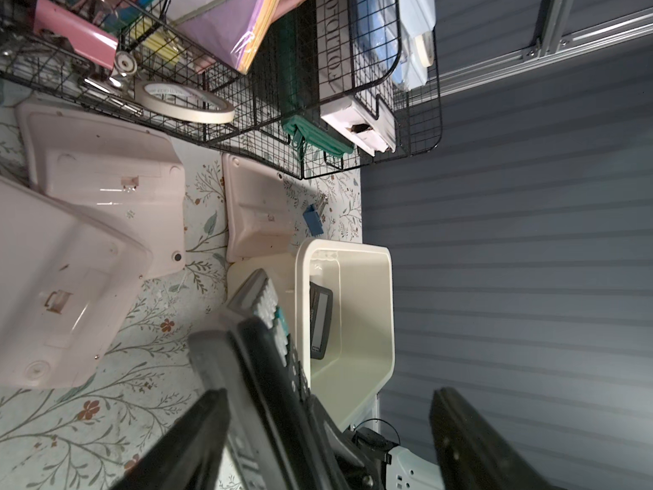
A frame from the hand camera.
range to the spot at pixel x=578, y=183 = 62.6 cm
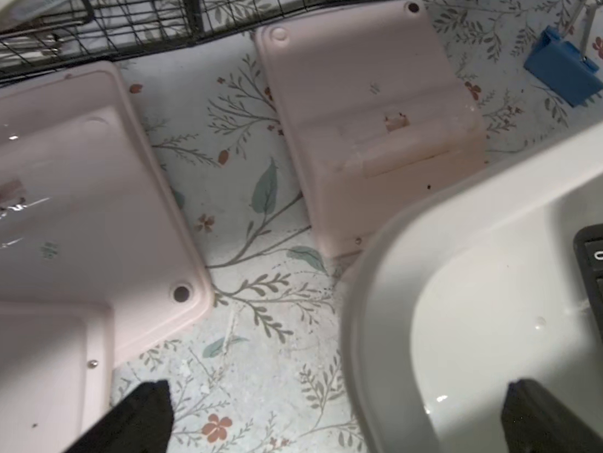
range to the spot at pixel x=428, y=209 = 8.0 cm
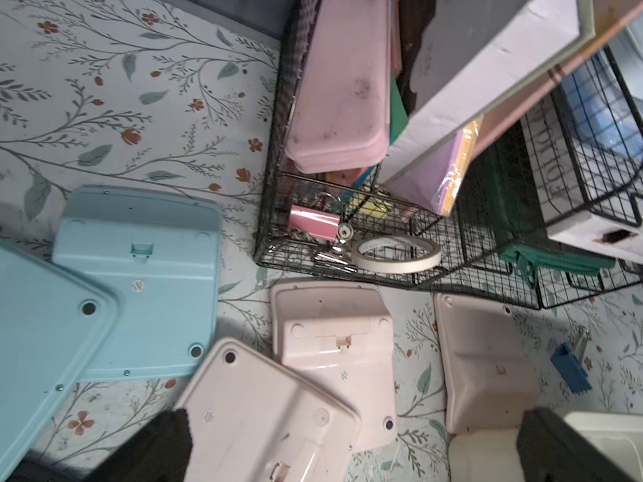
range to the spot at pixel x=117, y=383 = 28.0 cm
